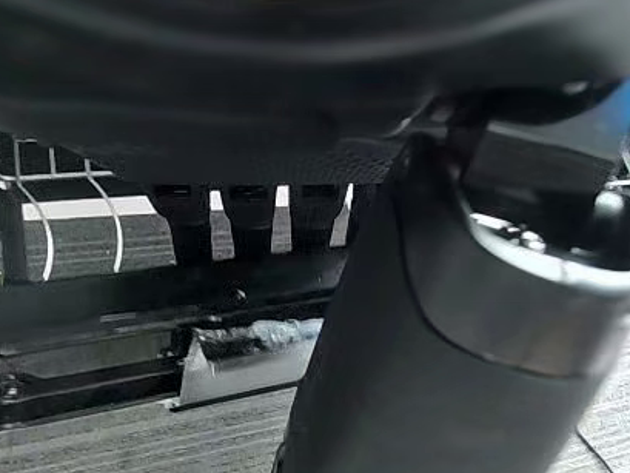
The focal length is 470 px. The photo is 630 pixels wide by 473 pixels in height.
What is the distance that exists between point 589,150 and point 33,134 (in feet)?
0.241

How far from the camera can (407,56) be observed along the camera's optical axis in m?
0.054

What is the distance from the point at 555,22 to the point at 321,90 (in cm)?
2.6

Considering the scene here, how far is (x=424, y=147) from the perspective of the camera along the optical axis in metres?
0.064

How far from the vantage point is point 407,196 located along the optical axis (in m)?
0.063

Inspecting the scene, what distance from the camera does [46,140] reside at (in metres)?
0.068

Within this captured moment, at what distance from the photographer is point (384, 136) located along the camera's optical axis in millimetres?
67

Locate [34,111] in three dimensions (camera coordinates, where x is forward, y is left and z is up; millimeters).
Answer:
(59, 36, 16)

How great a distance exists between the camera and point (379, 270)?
0.064 meters

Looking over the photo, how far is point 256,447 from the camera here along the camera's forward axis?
67.3 cm

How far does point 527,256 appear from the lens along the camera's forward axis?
5.4 centimetres

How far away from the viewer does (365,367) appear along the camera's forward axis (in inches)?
2.65

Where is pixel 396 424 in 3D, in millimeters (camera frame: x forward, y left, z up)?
(67, -12, -27)

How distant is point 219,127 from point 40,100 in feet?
0.073

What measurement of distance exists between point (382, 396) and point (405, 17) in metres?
0.049

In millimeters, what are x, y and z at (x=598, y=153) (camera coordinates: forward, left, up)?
(56, -32, 9)
